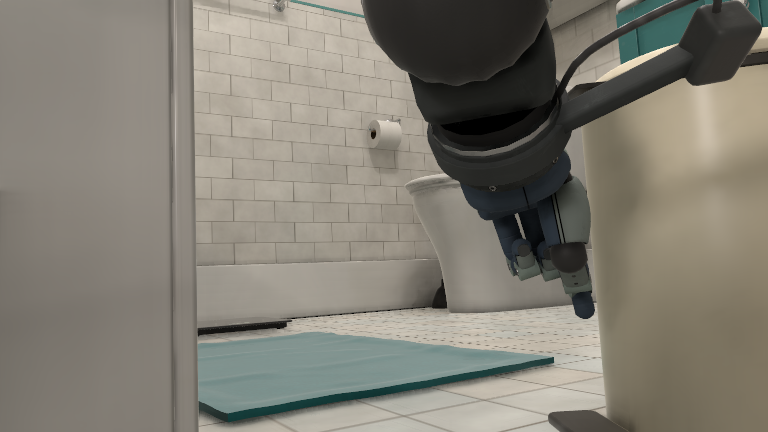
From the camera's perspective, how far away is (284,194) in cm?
209.1

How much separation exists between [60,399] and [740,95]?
360 mm

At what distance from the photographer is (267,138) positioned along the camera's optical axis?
2.08 meters

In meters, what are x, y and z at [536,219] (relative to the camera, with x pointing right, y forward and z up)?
(0.093, 0.348, -0.002)

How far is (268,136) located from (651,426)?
1886 millimetres

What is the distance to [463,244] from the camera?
1.89m

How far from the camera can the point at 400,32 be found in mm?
199

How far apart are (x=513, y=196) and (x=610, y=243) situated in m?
0.13

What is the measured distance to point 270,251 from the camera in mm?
2038

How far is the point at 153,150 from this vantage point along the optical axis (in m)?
0.24

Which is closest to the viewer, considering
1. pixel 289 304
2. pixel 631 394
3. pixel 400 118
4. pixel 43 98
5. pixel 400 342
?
pixel 43 98

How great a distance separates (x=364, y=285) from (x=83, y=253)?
1994 millimetres

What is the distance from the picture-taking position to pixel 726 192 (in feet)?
1.03

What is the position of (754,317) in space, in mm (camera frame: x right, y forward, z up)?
(197, 304, -54)

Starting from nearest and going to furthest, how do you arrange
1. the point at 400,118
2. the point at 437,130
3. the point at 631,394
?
1. the point at 437,130
2. the point at 631,394
3. the point at 400,118

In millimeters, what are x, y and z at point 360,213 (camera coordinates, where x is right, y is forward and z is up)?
(-92, 2246, 10)

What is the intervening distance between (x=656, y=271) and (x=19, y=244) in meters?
0.32

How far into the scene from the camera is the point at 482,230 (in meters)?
1.87

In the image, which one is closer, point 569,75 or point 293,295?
point 569,75

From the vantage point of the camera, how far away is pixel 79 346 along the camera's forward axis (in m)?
0.22

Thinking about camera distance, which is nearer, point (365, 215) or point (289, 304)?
point (289, 304)

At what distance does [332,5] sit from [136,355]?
7.409 ft

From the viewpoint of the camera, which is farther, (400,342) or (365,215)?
(365,215)
